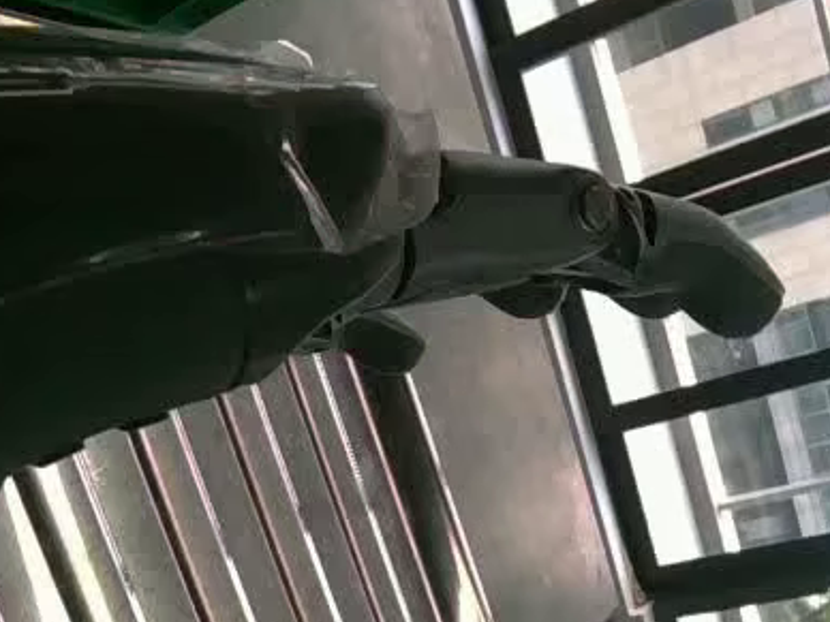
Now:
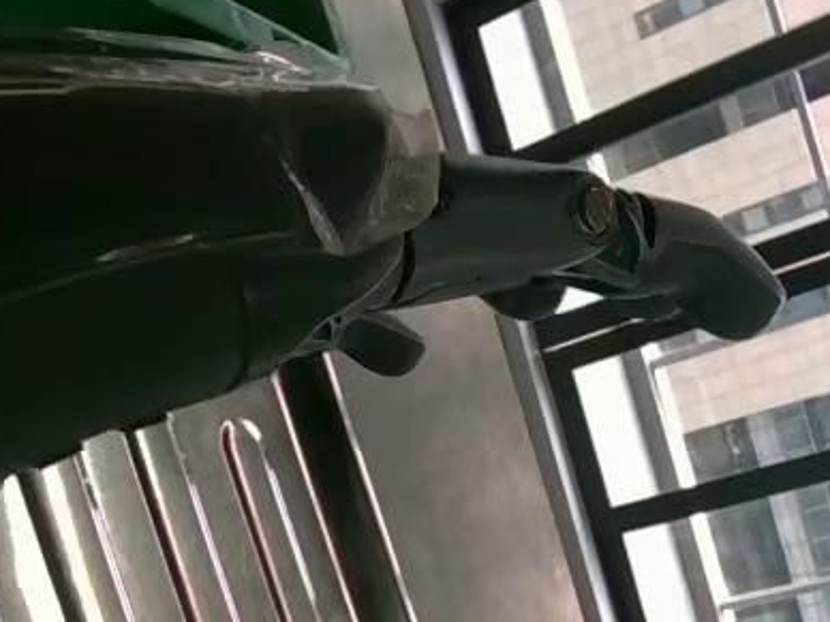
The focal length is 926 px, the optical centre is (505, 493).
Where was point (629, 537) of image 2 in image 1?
[630, 436]
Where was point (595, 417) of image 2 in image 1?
[596, 311]
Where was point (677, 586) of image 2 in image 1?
[676, 486]
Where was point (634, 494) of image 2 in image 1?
[635, 393]
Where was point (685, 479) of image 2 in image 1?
[686, 378]
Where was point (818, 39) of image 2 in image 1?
out of view
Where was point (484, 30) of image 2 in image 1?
out of view
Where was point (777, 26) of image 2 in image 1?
out of view
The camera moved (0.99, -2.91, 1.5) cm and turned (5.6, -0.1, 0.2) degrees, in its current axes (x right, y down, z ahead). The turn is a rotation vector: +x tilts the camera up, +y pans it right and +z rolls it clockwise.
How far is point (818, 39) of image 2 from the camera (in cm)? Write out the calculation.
In image 1: out of view, so can't triangulate
Depth by eye ≈ 234.2 cm
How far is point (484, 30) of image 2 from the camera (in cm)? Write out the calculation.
In image 1: out of view, so can't triangulate
Depth by eye ≈ 274.3 cm
